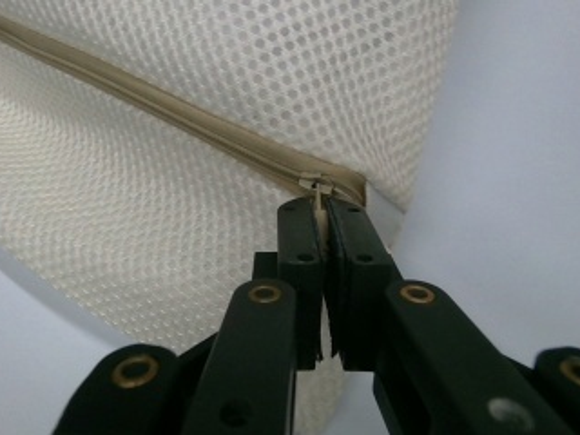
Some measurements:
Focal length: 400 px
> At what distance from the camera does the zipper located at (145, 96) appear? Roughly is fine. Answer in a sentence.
It's 129 millimetres away.
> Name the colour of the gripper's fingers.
The gripper's fingers are black.
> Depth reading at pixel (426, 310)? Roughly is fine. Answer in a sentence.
It's 66 millimetres away.
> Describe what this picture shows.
A black two-fingered gripper is at the pull of a tan zipper on a white mesh item lying on a plain pale surface.
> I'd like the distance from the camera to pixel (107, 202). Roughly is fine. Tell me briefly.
Around 145 millimetres.
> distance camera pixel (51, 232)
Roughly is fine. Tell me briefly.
About 139 millimetres.
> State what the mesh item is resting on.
A plain, pale surface.
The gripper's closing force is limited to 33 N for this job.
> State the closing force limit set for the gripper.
The closing force limit is 33 N.
